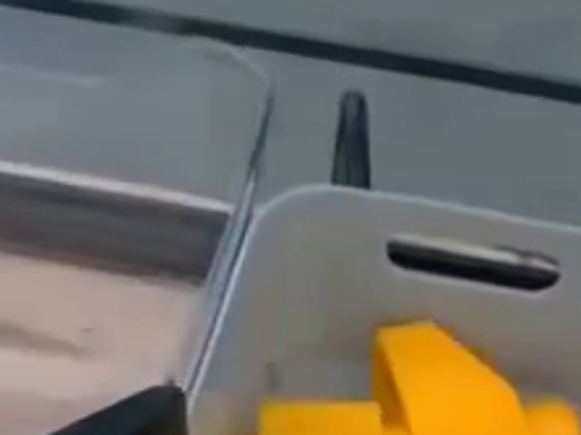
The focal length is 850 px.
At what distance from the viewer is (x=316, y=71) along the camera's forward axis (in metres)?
1.919

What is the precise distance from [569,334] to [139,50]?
1771mm

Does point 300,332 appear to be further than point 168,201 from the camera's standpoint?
No

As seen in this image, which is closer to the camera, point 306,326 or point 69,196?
point 306,326

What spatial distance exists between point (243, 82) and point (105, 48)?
1.043 feet

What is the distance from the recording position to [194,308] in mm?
335

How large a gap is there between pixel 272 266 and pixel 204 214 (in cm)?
8.5

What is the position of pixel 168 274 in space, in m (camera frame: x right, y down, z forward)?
(-0.047, 0.023, 0.348)

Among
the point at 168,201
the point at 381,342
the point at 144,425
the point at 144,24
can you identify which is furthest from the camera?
the point at 144,24

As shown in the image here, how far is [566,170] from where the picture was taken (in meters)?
1.705

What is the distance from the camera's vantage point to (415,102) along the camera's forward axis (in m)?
1.845

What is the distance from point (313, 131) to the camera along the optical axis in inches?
69.69

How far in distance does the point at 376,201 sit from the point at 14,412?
5.71 inches

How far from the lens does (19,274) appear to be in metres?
0.347

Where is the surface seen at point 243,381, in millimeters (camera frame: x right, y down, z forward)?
(-14, 53, 275)

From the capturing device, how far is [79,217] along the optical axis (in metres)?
0.359

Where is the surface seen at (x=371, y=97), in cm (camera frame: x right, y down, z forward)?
(18.0, -25.7, 185.5)

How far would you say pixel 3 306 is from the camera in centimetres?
33.6

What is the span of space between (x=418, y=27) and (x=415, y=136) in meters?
0.410

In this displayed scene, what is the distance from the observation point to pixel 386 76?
6.271ft

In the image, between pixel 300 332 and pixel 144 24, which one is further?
pixel 144 24

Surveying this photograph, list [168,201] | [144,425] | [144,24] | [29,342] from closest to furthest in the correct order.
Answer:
[144,425], [29,342], [168,201], [144,24]

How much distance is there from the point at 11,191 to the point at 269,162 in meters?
1.335
